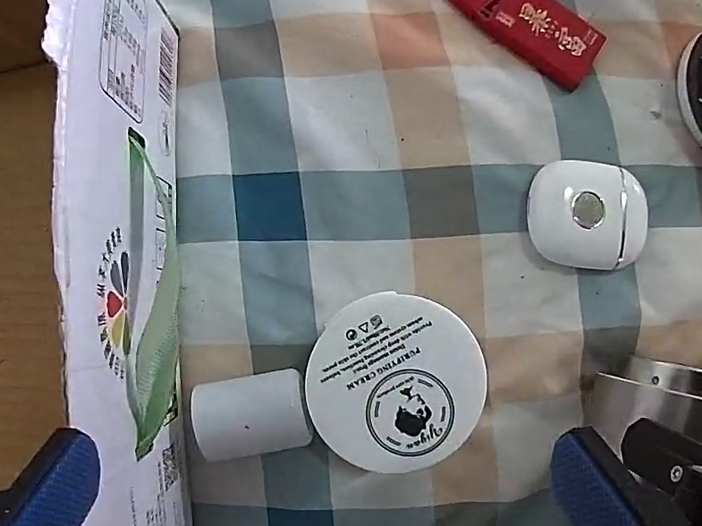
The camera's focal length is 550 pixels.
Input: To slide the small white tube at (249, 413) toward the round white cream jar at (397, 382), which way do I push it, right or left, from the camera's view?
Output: Right.
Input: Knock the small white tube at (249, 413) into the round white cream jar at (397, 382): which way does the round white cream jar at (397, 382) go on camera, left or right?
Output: Right.
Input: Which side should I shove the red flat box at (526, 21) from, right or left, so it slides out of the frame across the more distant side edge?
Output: Right.
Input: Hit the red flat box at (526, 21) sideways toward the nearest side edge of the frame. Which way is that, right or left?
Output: Right.
